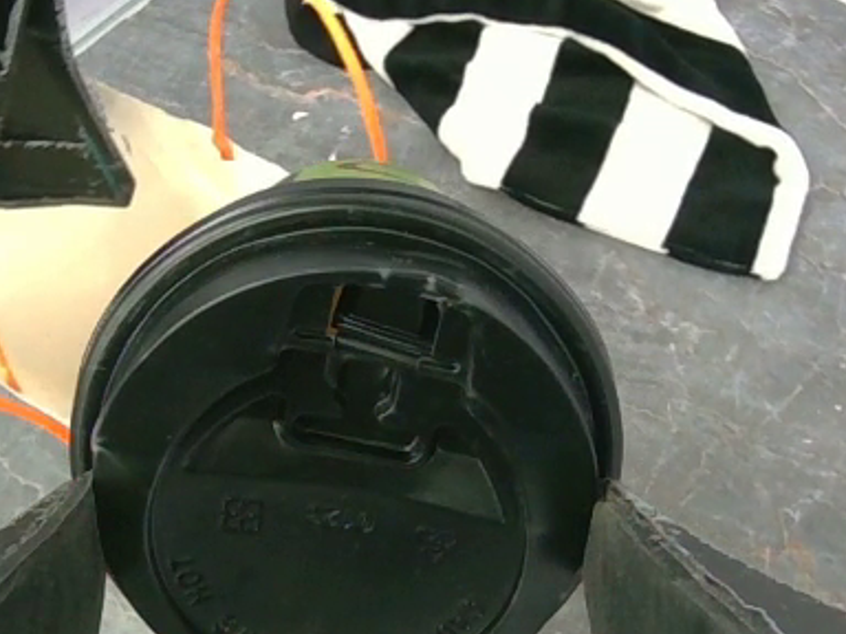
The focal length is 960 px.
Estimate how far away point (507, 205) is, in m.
0.631
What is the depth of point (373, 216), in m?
0.134
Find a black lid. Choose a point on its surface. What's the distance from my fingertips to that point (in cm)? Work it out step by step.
Where the fingertips would meet: pixel (346, 500), depth ≈ 15.0 cm
Black lid: pixel (344, 443), depth ≈ 14.0 cm
Ahead = object depth - fingertip depth = 14.0 - 15.0 = -1.0 cm
Right of the fingertips ≈ 0.0 cm
Down from the fingertips ≈ -0.9 cm
Total distance = √(ahead² + right² + down²) = √((-1.0)² + 0.0² + (-0.9)²) = 1.3 cm
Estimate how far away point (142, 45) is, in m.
0.751
